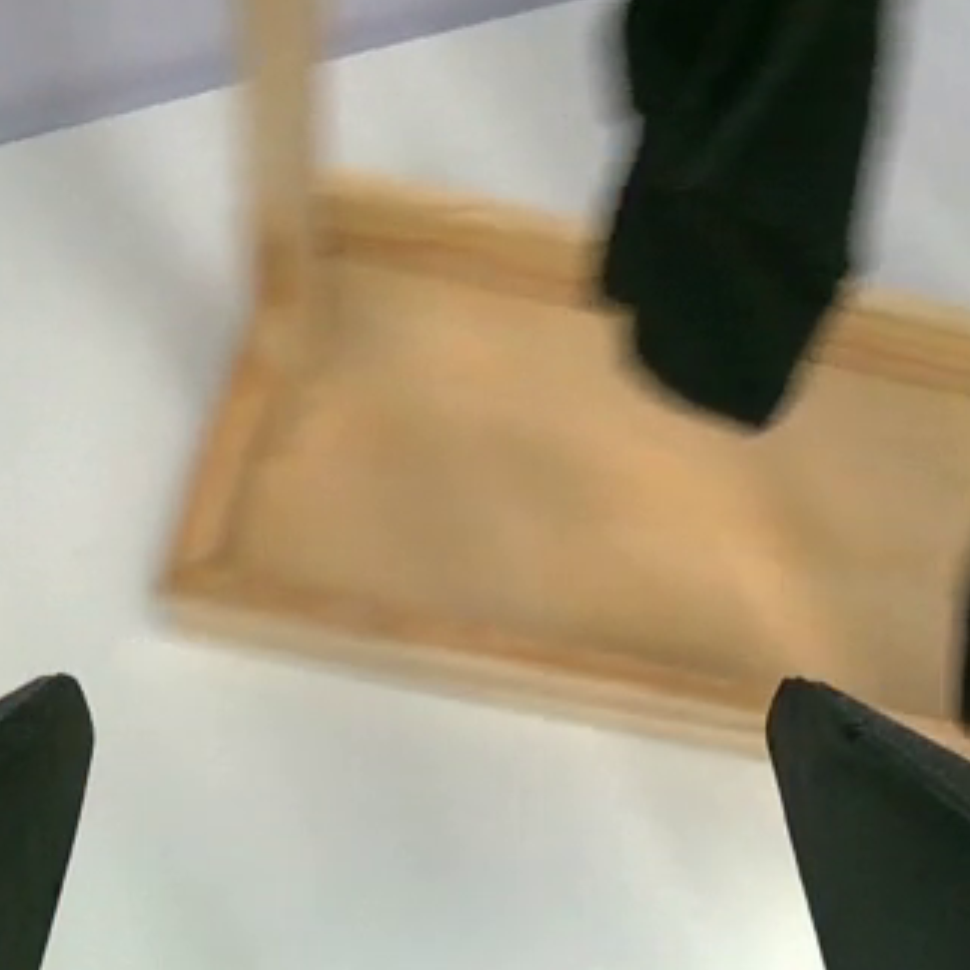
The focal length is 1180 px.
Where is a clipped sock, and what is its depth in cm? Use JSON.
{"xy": [752, 34], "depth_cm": 25.9}
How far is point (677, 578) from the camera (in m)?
0.546
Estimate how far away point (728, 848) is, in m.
0.499
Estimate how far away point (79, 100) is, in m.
0.629
